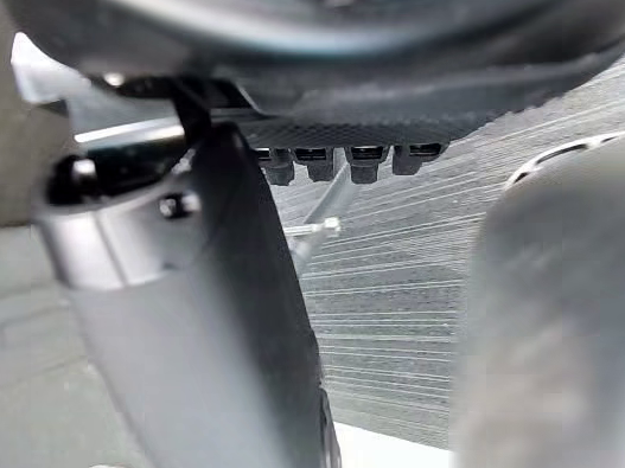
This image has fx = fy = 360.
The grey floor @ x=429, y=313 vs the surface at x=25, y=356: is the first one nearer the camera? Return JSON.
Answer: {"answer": false}
